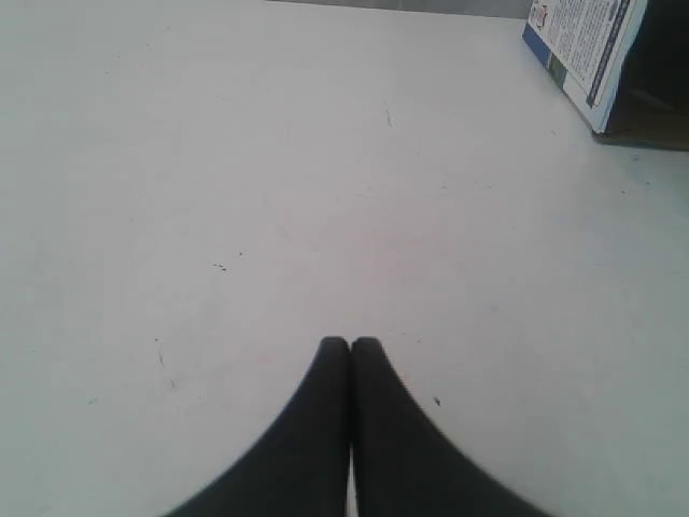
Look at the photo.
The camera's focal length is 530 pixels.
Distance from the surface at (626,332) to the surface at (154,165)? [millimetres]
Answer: about 315mm
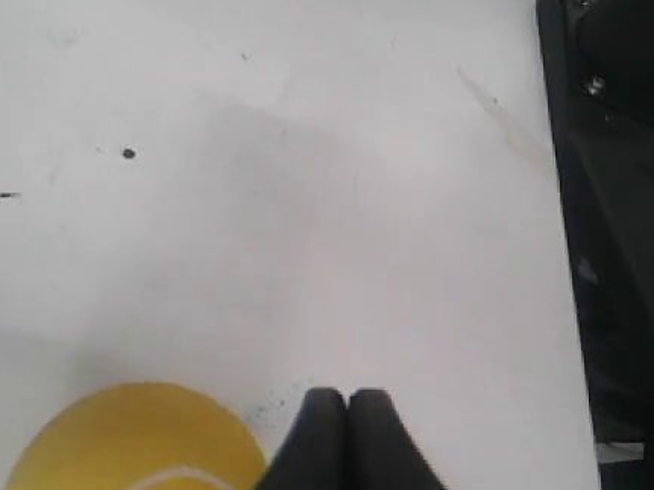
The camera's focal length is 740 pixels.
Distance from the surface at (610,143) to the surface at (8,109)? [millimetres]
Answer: about 242mm
